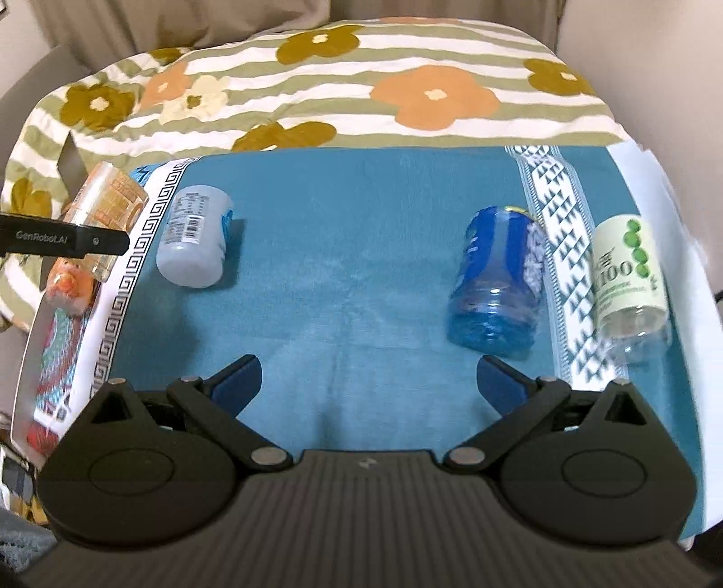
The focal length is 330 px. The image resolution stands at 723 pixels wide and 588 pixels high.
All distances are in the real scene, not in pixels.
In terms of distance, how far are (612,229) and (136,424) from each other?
0.301m

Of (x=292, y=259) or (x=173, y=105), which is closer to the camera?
(x=292, y=259)

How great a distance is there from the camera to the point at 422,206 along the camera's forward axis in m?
0.302

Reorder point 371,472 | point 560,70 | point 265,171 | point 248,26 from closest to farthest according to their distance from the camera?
point 371,472 < point 265,171 < point 560,70 < point 248,26

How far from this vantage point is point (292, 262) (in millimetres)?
286

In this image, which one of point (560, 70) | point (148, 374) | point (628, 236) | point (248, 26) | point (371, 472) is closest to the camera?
point (371, 472)

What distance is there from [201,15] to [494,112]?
1.295m

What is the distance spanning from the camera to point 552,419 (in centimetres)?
7.0

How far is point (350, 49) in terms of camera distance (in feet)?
2.624

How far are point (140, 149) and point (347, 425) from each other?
3.021 feet

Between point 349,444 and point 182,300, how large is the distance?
0.640ft

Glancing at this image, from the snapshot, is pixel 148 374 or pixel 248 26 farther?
pixel 248 26

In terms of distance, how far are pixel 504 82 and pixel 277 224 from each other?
0.726 m

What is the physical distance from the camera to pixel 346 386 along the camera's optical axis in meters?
0.233

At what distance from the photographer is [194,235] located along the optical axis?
0.786 feet

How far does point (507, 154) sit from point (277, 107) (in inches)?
23.91

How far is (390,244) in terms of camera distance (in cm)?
28.6

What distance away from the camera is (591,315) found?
0.769 feet

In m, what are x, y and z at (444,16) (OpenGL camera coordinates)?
(0.313, 1.036, -1.013)

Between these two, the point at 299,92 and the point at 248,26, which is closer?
the point at 299,92

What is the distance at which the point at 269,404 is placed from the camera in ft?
0.757

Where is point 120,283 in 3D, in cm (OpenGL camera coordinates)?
(-26.5, -0.6, -29.5)

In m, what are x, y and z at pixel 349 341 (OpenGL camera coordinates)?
(-0.013, -0.047, -0.249)
